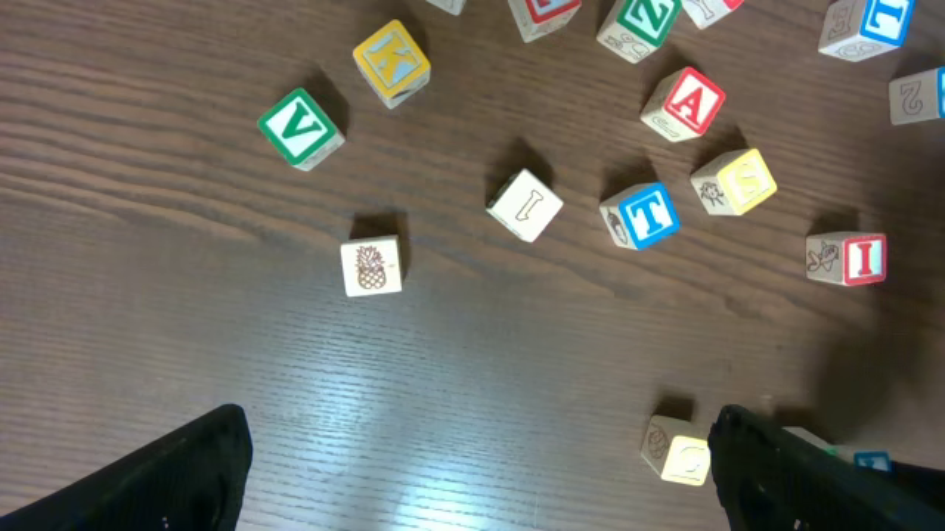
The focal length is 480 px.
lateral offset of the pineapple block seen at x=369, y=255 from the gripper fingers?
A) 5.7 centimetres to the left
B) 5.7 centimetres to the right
A
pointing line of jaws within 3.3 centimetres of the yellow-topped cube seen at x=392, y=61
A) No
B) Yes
A
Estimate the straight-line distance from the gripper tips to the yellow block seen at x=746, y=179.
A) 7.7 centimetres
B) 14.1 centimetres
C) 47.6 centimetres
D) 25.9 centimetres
D
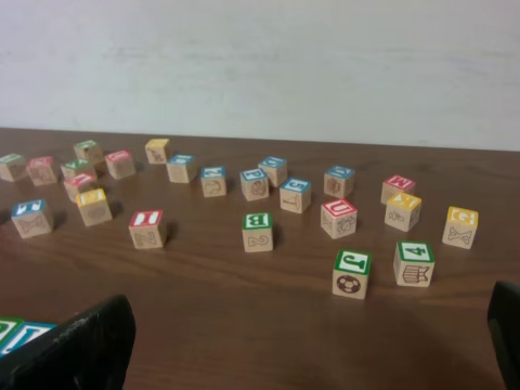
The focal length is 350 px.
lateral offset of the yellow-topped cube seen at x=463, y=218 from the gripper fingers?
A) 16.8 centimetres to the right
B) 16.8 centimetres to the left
A
